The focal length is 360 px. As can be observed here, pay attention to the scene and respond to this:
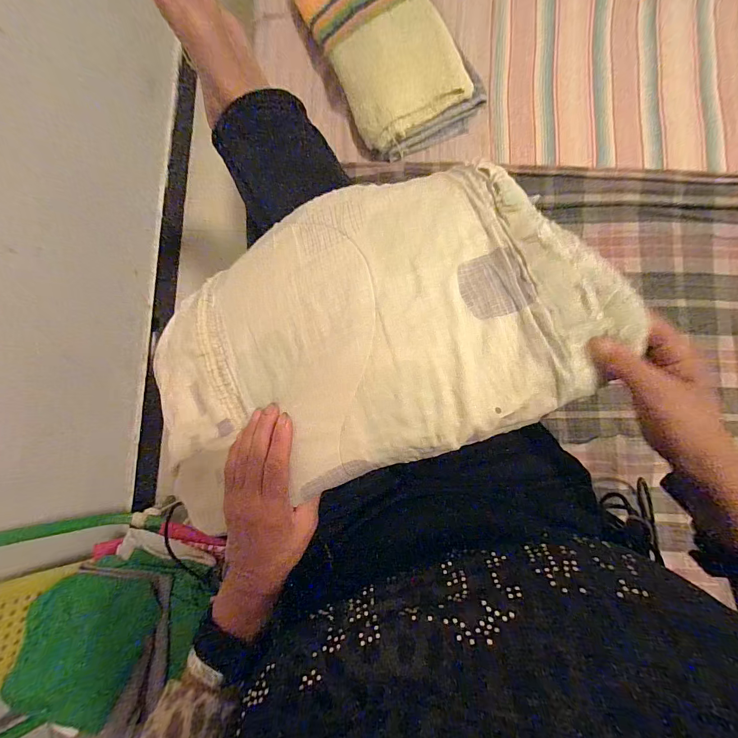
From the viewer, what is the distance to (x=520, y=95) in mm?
540

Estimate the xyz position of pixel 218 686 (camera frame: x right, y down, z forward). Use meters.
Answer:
(-0.118, 0.249, 0.279)

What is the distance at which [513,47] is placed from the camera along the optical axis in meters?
0.547

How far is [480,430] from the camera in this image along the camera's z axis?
0.923 feet

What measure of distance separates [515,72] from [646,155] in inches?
9.10

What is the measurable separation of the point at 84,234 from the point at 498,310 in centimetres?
91.7

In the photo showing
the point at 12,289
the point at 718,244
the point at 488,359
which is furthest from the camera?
the point at 12,289

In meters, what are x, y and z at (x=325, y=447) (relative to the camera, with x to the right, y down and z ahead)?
(-0.037, 0.067, 0.303)

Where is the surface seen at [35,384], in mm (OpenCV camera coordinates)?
(-645, 31, 688)

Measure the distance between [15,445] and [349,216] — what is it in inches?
31.33

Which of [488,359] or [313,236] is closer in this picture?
[488,359]

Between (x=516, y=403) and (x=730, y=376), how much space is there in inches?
17.07

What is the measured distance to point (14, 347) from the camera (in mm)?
650

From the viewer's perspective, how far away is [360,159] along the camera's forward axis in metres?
0.558

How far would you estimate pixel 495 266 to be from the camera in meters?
0.293

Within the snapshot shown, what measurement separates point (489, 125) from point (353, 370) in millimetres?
485

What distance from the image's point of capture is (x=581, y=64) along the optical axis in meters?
0.534

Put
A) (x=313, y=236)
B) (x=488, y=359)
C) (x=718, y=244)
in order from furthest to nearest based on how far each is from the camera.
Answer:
(x=718, y=244) → (x=313, y=236) → (x=488, y=359)

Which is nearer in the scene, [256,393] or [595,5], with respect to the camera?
[256,393]

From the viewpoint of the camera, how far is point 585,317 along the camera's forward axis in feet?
0.863

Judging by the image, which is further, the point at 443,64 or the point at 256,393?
the point at 443,64

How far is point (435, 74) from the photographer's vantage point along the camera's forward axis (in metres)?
0.514

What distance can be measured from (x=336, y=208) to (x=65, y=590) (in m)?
0.735
